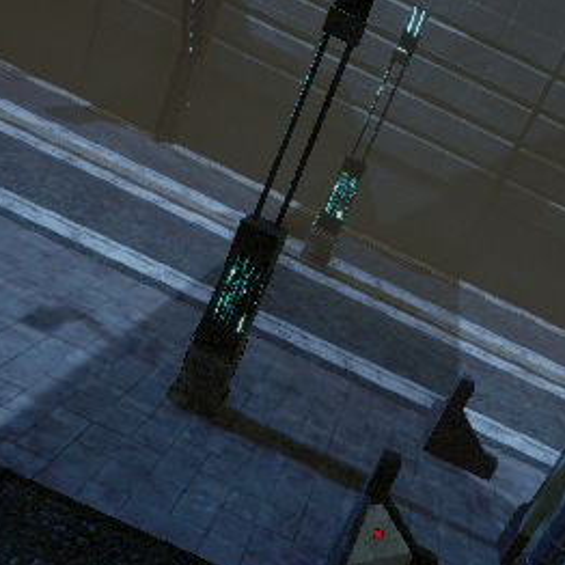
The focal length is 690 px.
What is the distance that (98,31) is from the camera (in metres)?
20.7

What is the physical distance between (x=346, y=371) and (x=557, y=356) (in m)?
8.05

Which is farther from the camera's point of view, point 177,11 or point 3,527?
point 177,11

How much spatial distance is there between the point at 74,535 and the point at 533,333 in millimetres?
14270

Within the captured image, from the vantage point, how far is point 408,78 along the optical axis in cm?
1870

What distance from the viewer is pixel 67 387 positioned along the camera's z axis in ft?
26.7

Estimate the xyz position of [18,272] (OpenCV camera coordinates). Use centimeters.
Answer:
(-362, -7, 1020)

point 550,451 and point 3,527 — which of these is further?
point 550,451

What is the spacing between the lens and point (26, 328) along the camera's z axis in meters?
8.95

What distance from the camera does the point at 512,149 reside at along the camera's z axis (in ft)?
60.7

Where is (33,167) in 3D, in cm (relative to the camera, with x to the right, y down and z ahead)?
(-474, -216, 1438)

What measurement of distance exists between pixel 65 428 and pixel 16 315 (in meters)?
2.26

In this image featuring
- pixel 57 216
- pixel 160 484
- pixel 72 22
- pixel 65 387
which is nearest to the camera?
pixel 160 484

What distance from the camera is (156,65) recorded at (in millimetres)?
20530

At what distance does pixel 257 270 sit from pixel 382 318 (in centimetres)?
667

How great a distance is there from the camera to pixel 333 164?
65.6 ft

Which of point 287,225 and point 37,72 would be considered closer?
point 287,225

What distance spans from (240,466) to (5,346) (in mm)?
3090

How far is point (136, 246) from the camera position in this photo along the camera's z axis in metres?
12.7

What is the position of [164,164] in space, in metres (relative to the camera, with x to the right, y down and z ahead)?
(-2.86, -2.88, 18.33)

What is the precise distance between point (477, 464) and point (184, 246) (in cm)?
695

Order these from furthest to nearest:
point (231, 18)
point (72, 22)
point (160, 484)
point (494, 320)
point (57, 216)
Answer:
point (72, 22) → point (231, 18) → point (494, 320) → point (57, 216) → point (160, 484)

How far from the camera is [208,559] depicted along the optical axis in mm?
6417
